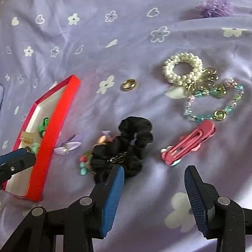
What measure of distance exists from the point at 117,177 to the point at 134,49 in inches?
11.16

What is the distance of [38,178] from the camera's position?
0.809ft

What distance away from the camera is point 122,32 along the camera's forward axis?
39.4cm

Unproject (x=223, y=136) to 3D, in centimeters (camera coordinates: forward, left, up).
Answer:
(13.9, -9.0, -1.0)

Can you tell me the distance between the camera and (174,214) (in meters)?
0.12

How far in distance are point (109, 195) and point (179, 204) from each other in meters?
0.07

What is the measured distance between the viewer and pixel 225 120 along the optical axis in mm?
146

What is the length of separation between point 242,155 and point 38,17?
2.290 ft

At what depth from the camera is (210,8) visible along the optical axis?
240mm

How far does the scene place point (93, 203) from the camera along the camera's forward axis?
3.07 inches

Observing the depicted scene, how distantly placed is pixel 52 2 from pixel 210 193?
68.6 centimetres

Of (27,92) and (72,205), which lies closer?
(72,205)

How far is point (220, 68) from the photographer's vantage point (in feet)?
0.60

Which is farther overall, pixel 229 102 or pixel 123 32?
pixel 123 32

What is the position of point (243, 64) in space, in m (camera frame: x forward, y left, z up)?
(0.166, -0.145, 0.080)

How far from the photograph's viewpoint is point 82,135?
0.26 metres

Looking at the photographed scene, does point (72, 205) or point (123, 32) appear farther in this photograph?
point (123, 32)
